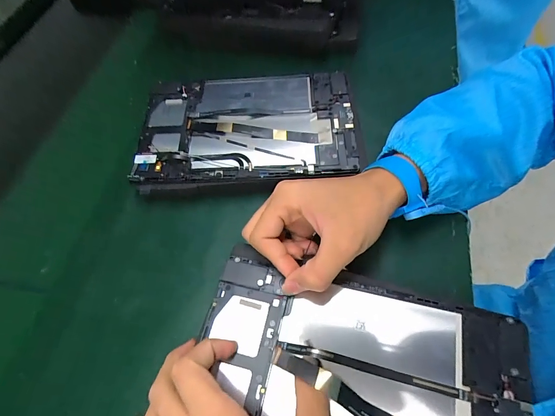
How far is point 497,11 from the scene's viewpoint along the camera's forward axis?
2.150 ft

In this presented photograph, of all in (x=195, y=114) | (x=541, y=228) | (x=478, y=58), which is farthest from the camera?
(x=541, y=228)

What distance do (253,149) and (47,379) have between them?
288mm

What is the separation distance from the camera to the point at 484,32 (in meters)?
0.689

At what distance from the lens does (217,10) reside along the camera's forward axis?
0.417 m

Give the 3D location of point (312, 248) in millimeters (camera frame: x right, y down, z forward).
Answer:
(31, 35, 277)

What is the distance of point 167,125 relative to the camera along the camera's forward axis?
0.361m

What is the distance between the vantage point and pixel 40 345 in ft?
0.965

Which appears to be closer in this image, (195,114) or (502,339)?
(502,339)

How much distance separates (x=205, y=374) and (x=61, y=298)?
203mm

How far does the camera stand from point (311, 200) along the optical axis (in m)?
0.256

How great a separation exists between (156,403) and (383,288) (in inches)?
7.46

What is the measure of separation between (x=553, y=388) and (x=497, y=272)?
0.959m

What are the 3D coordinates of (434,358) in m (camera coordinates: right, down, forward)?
(0.197, 0.188, 0.394)

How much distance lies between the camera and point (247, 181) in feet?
1.065

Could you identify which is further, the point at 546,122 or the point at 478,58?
the point at 478,58

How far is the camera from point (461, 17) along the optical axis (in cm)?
63.6

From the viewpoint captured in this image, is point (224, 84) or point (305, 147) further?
point (224, 84)

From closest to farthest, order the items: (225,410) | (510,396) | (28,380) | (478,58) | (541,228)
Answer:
(225,410) < (510,396) < (28,380) < (478,58) < (541,228)

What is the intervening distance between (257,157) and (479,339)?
0.251 meters

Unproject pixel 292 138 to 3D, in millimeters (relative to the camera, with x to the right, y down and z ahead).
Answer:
(16, -76, 344)

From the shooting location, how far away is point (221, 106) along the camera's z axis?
0.364 metres

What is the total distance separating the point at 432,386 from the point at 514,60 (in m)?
0.317
